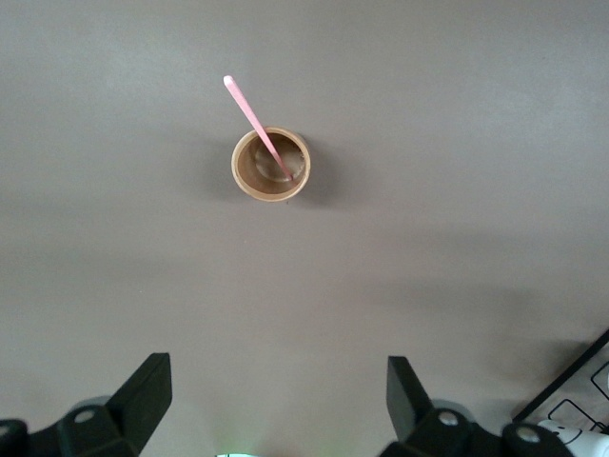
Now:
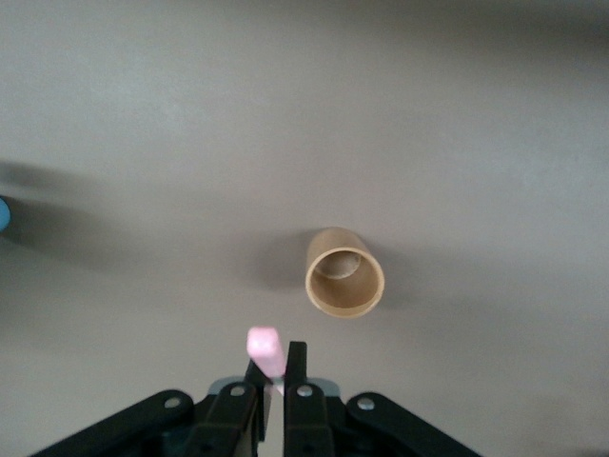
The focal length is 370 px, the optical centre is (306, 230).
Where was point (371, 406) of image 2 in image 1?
on the gripper
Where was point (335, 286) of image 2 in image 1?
[277, 184]
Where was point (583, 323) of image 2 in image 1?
[545, 209]
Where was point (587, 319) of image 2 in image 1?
[549, 205]
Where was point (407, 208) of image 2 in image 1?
[348, 101]
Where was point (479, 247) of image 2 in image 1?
[427, 136]
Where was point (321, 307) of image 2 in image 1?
[249, 192]
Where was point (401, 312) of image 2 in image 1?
[353, 212]
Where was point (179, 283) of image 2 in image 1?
[131, 200]
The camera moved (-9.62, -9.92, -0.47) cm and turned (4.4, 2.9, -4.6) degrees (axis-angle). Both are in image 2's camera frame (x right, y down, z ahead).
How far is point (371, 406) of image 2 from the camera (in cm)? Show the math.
In image 1: it moves with the camera, so can't triangulate
Depth ≈ 10.7 cm
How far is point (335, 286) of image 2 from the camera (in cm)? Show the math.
In image 1: (277, 184)
Lens distortion: small
Corrected for the turn = (277, 184) rotated by (-4.4, -2.9, 4.6) degrees = (261, 210)
Disparity in y = 210 - 286 = -76 px
Pixels from centre = 210 - 230 = -20 px
Depth = (focal length · move down - pixels from centre · move ahead) / disparity = (370 · (-9.92) - (-20) · (-0.47)) / (-76) = (-3670.4 - 9.4) / (-76) = -3679.8 / (-76) = 48.4 cm
